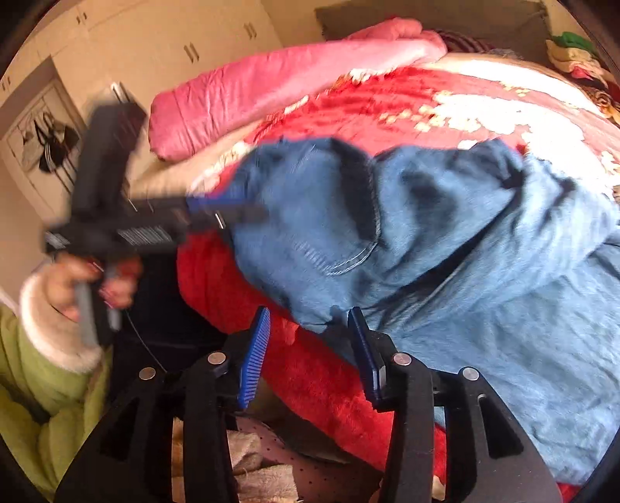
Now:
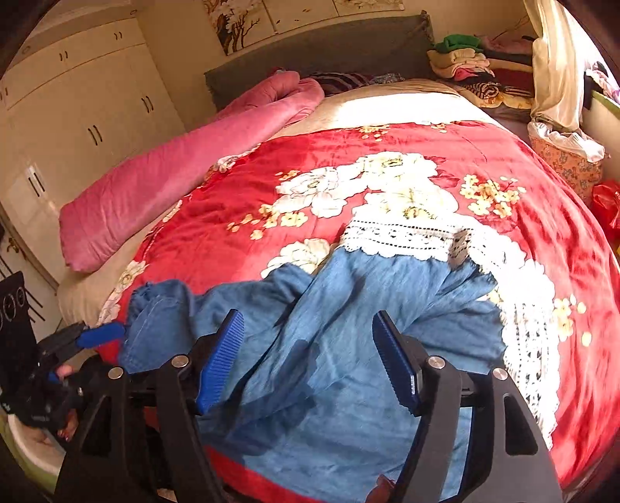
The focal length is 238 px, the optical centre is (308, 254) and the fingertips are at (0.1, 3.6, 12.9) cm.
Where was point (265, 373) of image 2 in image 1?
[505, 230]
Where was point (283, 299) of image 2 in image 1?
[496, 173]
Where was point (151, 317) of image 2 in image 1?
[304, 164]
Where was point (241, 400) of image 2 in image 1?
[460, 267]
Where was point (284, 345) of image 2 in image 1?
[528, 201]
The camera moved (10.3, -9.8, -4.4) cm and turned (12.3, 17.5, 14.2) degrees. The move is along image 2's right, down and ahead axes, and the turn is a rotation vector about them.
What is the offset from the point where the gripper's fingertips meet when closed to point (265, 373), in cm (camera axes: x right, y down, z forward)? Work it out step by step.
Match in image 1: (505, 230)
Lens distortion: too large to triangulate
Estimated depth ≈ 17.2 cm
Right of the camera ≈ -3.4 cm
Down from the camera ≈ 9.5 cm
Offset = (right, down, depth) - fingertips = (-3.4, 9.5, 17.2) - (0.1, 3.6, 12.9) = (-3.5, 5.9, 4.3) cm
Would closing now pinch that exact spot? no
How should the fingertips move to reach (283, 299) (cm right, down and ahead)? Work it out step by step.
Match in image 1: (496, 173)
Lens distortion: too large to triangulate
Estimated depth ≈ 22.0 cm
Right of the camera = (x - centre x) · depth / focal length = (283 - 308) · 22.0 / 238 = -2.3 cm
Down from the camera = (y - centre y) · depth / focal length = (299 - 254) · 22.0 / 238 = 4.2 cm
Offset = (right, down, depth) - fingertips = (-2.3, 4.2, 22.0) - (0.1, 3.6, 12.9) = (-2.4, 0.6, 9.1) cm
Would closing now pinch that exact spot? no
